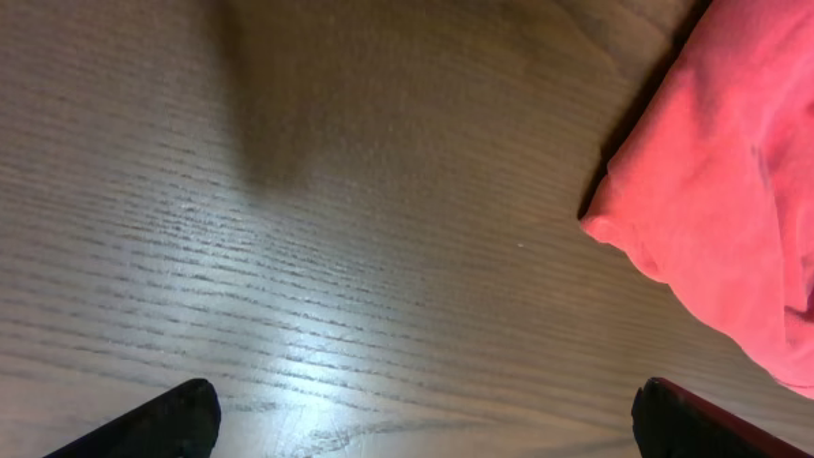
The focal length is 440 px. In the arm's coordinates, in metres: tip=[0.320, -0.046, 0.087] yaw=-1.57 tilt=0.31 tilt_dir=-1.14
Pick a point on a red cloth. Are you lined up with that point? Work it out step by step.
Red cloth: pixel (727, 206)
Going straight down, the gripper lands at: (361, 250)
Gap right in the image ≈ 0.167 m
Gap up in the image ≈ 0.015 m
Image right, in the arm's axes = (cos(yaw), sin(yaw)) = (cos(-1.57), sin(-1.57)) = (0.001, -1.000)
Image up, in the arm's axes = (-sin(yaw), cos(yaw)) = (1.000, 0.001)
Move = gap right × image right + gap up × image up = 0.167 × (0.001, -1.000) + 0.015 × (1.000, 0.001) = (0.015, -0.167) m
Goal = tip + move = (0.320, -0.046) + (0.015, -0.167) = (0.335, -0.213) m
Distance to move = √(0.015² + (-0.167)²) = 0.168 m
Lined up (within 0.02 m)? 0.168 ≥ 0.02, so no
